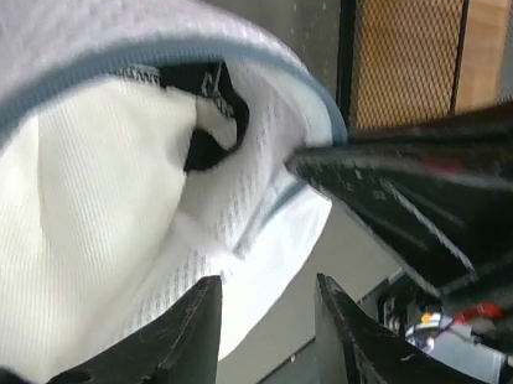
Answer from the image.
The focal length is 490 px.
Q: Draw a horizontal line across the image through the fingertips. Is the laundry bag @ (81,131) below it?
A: no
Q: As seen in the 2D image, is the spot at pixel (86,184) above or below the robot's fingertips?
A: above
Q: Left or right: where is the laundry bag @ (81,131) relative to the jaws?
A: left
